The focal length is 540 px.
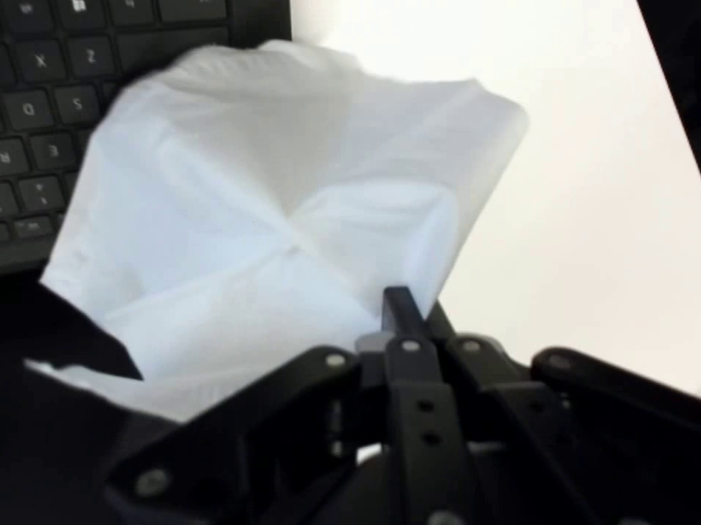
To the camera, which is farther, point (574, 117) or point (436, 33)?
point (574, 117)

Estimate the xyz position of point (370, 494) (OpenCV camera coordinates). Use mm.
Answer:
(3, 37, 86)

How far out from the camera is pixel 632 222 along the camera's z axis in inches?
16.26

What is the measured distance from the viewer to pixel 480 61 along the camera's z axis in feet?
0.98

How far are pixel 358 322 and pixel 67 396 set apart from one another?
20.3 cm

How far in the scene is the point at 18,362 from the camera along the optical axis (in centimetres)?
26.4

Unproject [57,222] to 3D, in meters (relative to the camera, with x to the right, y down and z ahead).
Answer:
(-0.135, -0.019, 0.240)

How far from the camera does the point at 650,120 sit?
1.220ft

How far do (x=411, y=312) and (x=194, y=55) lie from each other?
0.15 m

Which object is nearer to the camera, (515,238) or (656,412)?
(656,412)

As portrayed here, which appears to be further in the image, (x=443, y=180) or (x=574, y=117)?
(x=574, y=117)

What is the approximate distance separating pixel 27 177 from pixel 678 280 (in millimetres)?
483

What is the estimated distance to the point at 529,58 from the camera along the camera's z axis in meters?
0.31

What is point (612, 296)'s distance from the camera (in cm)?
44.8

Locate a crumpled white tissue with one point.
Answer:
[245, 239]

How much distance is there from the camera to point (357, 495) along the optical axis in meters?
0.09

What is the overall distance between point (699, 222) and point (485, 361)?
1.332 ft

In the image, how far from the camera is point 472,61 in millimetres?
297
